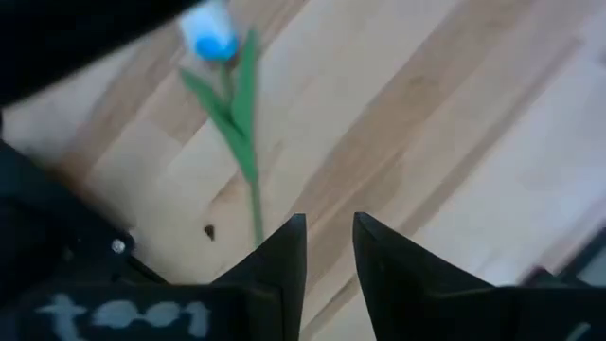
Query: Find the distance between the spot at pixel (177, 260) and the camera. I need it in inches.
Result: 10in
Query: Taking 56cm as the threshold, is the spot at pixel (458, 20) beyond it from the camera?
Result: no
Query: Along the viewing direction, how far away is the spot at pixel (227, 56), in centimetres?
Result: 21cm
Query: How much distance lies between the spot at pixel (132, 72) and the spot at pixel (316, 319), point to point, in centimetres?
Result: 25cm
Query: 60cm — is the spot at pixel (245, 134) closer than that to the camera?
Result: yes
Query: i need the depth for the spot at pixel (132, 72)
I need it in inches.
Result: 9in
